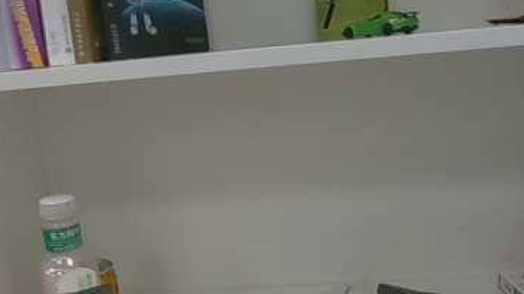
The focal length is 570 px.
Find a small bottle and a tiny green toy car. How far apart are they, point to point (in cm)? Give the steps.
Small bottle: pixel (71, 271), depth ~ 62.0 cm
Tiny green toy car: pixel (390, 22), depth ~ 52.8 cm
Offset in the image plane ~ 40.4 cm
Depth offset = 62.0 - 52.8 = 9.2 cm
Distance = sqrt(offset in the image plane**2 + depth offset**2) = sqrt(40.4**2 + 9.2**2) = 41.4 cm
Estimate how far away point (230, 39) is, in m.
0.740
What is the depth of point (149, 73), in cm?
47.1
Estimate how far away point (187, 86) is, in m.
0.705
